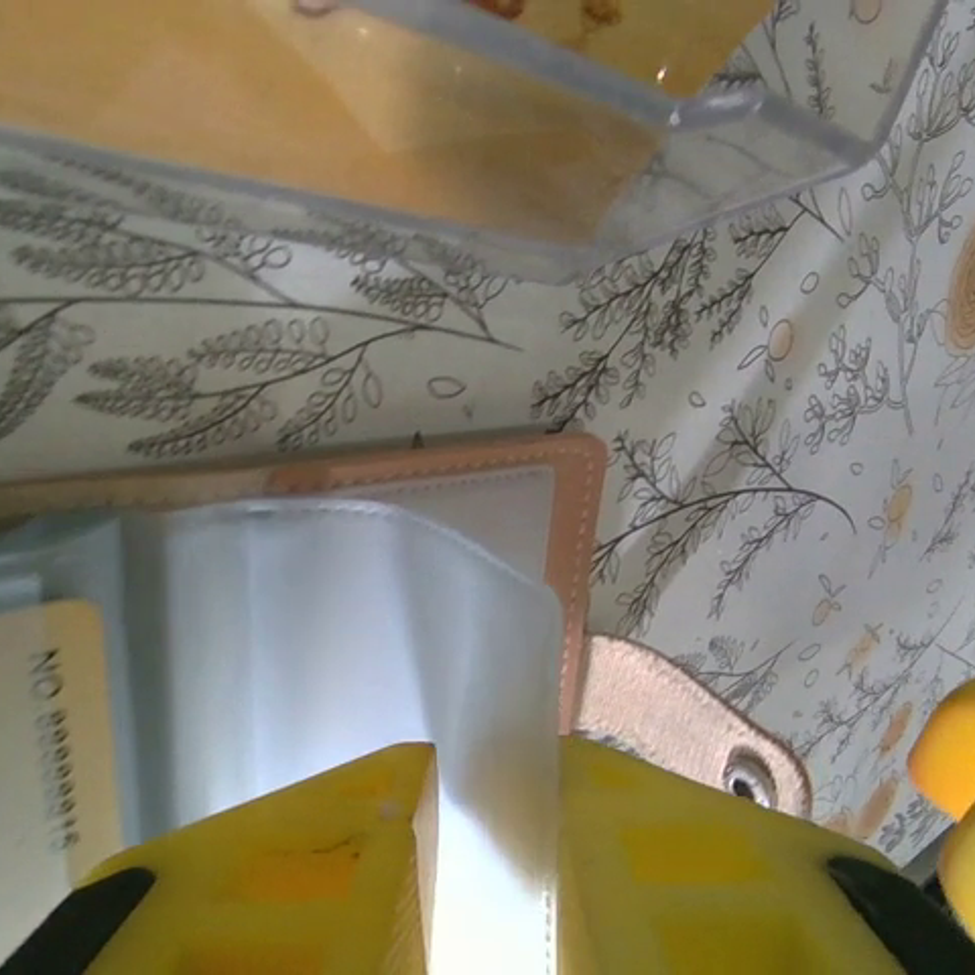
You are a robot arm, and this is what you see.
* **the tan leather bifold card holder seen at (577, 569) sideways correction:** 1.5 centimetres to the right
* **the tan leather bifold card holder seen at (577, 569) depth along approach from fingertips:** 4.7 centimetres
